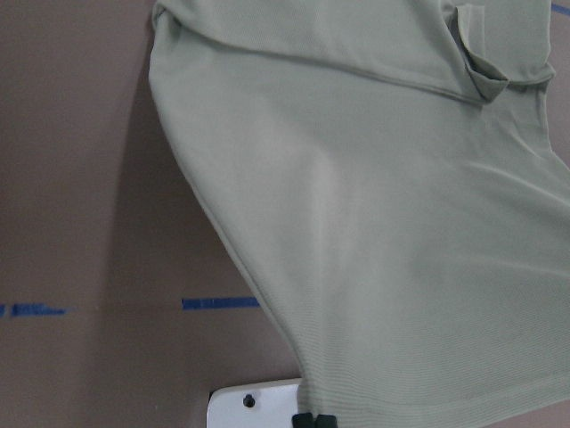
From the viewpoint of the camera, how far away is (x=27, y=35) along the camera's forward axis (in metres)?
0.355

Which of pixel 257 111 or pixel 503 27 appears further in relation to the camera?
pixel 503 27

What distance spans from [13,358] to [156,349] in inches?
4.52

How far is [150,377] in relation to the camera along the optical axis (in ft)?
1.254

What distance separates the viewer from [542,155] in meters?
0.538

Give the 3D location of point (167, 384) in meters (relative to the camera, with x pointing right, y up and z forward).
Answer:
(-0.110, -0.157, 0.387)

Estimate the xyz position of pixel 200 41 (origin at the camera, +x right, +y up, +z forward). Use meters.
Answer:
(-0.082, 0.170, 0.402)

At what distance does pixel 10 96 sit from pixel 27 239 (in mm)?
122

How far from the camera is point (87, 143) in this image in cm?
37.0

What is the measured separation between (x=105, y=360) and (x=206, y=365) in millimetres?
90

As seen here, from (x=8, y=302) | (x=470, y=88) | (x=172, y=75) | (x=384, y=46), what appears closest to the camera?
(x=8, y=302)

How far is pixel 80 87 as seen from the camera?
36.8cm

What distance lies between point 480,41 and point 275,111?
29.6 centimetres

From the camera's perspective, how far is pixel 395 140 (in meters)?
0.469

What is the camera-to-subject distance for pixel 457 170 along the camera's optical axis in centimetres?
48.9

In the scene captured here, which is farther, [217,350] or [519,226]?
[519,226]

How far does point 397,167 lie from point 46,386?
401 mm

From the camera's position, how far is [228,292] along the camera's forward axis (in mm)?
408

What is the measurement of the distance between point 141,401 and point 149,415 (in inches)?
0.59

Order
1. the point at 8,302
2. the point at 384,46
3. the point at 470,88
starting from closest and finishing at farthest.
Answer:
1. the point at 8,302
2. the point at 384,46
3. the point at 470,88

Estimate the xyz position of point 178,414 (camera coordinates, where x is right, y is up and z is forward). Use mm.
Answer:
(-100, -186, 389)

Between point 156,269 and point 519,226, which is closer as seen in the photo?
point 156,269

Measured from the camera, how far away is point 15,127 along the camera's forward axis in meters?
0.351
